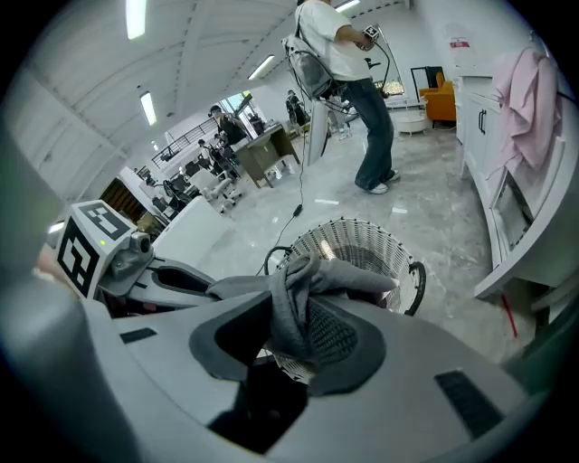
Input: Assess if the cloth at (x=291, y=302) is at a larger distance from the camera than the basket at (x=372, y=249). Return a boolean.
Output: False
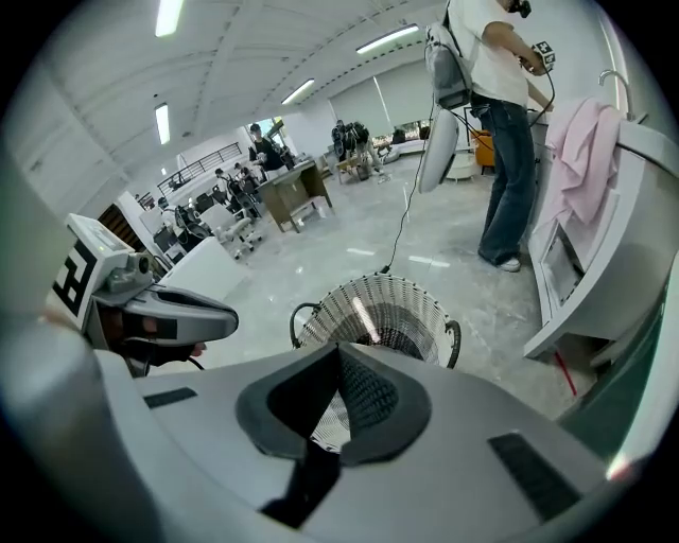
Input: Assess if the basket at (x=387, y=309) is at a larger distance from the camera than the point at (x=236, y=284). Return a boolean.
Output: False
